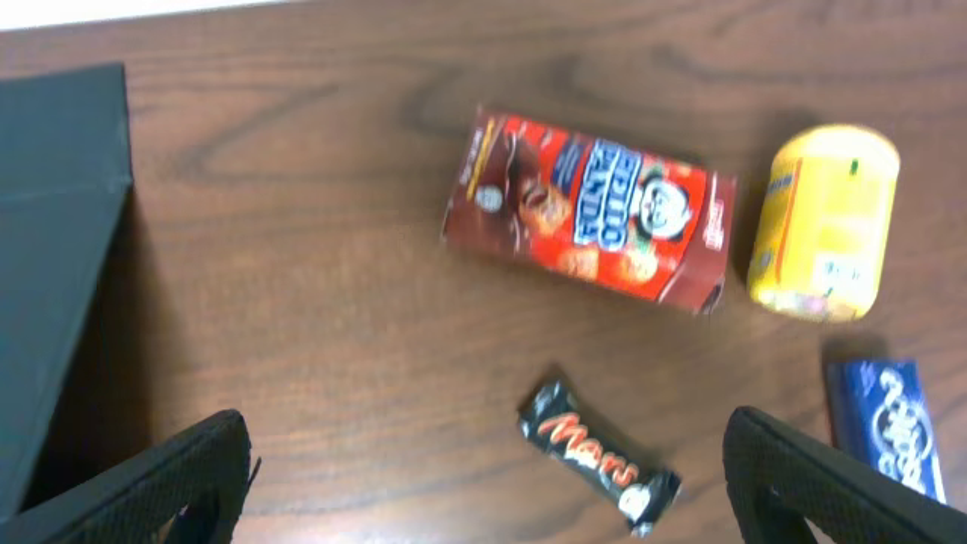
### left shift needed to align gripper with the blue Eclipse mint pack?
No

### How much farther forward along the tool axis is the blue Eclipse mint pack than the fingertips in inches? Digits only.
5.2

